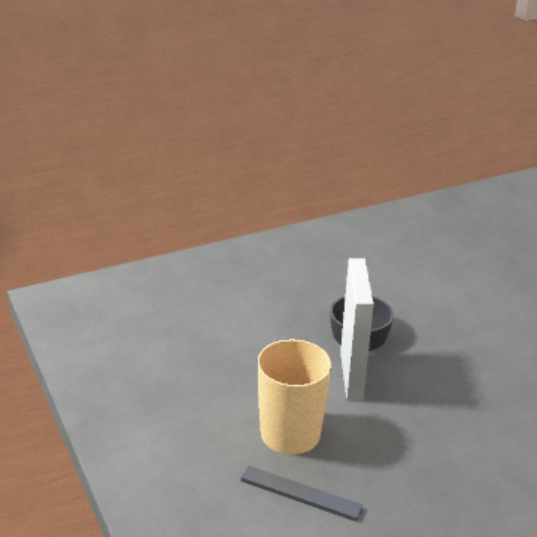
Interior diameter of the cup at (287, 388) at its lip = 5.4 cm
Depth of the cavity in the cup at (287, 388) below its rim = 7.2 cm
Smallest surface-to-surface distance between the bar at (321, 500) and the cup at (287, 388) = 2.7 cm
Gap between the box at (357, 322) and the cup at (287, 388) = 3.5 cm
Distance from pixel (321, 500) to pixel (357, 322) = 14.3 cm
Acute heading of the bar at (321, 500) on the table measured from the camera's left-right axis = 23 degrees
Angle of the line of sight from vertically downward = 56 degrees
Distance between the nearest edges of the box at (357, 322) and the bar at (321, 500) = 10.8 cm
